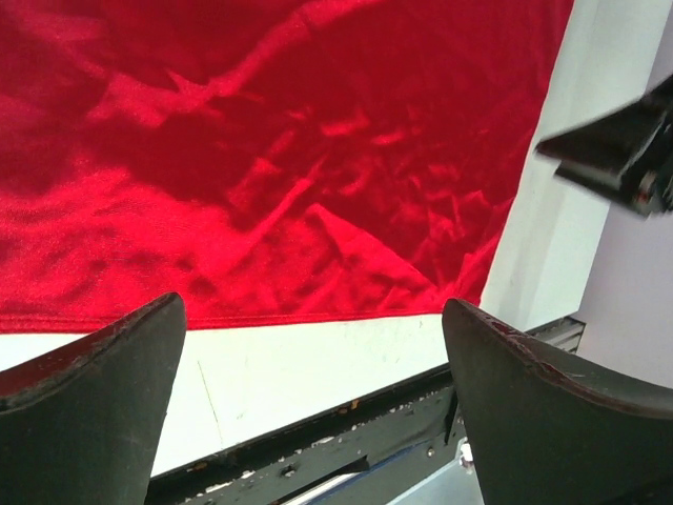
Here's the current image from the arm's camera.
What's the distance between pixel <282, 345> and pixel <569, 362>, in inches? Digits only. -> 9.5
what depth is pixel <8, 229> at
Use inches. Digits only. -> 7.1
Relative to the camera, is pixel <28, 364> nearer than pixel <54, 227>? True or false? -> True
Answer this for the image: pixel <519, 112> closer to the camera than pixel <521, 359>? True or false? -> False
